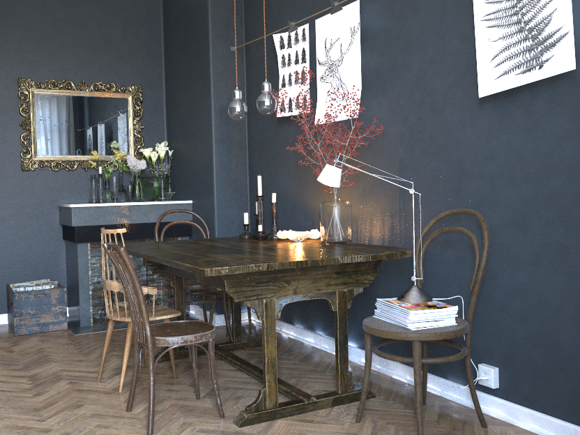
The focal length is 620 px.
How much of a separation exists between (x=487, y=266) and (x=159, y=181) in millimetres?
3210

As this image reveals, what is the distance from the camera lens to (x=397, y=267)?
132 inches

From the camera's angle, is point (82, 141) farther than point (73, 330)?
Yes

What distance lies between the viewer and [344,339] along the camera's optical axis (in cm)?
297

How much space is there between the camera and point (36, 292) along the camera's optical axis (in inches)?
182

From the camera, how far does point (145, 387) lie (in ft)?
10.8

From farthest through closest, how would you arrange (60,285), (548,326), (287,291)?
1. (60,285)
2. (287,291)
3. (548,326)

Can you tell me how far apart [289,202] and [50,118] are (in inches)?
90.8

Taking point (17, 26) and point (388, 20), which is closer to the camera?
point (388, 20)

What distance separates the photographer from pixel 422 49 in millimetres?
3112

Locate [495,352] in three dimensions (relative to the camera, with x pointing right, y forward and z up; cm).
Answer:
(91, 279, -60)

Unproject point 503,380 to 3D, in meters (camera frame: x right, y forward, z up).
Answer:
(0.94, 2.76, -0.72)

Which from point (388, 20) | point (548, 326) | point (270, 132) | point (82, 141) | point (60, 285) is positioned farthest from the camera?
point (82, 141)

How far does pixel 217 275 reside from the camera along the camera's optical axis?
2.45 meters

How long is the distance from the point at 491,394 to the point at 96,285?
3.65m

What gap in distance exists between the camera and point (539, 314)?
8.47 ft

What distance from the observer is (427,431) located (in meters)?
2.61

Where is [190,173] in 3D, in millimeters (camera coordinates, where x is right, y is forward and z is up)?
(-841, 5201, 369)

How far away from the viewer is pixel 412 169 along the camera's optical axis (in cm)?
322

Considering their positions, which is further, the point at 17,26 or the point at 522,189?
the point at 17,26

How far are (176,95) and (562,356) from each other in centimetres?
396

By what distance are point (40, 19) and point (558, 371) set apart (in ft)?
15.5

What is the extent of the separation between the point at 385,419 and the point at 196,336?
916 millimetres
